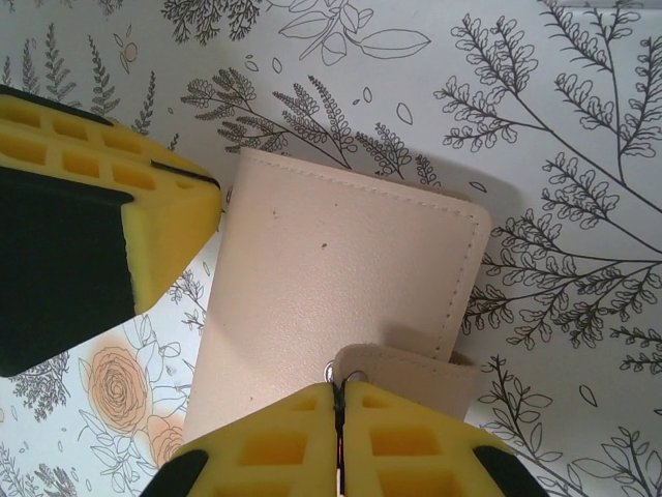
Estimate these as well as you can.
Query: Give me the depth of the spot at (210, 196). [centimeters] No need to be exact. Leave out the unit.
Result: 12
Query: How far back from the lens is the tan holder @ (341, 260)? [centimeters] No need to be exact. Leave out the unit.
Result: 11
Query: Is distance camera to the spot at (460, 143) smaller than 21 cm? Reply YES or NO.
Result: YES
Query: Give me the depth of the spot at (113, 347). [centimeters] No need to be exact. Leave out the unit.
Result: 17
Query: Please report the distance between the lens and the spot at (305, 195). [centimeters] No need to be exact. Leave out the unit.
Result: 11
